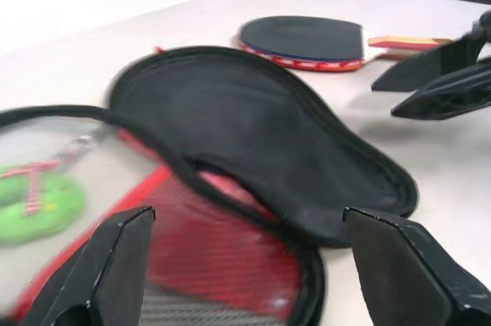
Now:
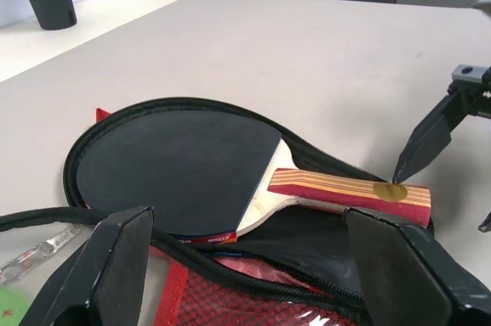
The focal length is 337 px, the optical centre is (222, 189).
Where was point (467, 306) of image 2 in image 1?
on the gripper
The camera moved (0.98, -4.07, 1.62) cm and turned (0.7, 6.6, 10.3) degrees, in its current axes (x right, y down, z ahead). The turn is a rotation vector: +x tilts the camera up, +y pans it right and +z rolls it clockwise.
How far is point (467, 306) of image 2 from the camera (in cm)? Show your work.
Same point in image 1: it moves with the camera, so can't triangulate
Depth ≈ 5.8 cm
